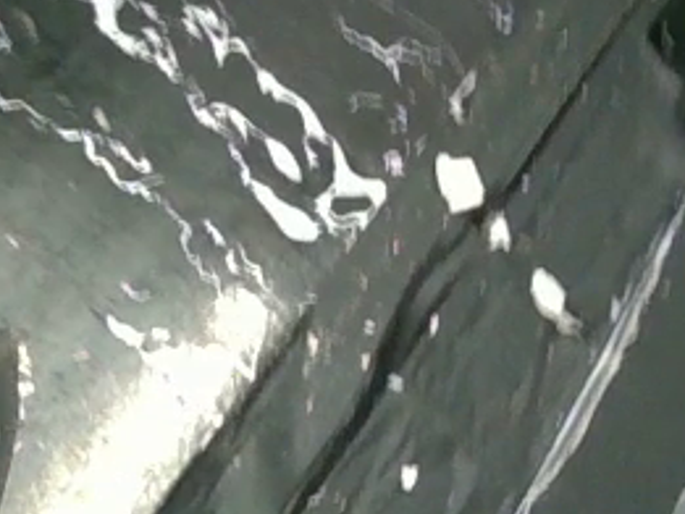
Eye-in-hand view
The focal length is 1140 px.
The distance between the lens and the spot at (242, 310) is 35cm.
Of the spot at (528, 79) and the spot at (32, 203), the one nearer the lens is the spot at (32, 203).
From where the picture was taken, the spot at (266, 347) is about 35cm away.
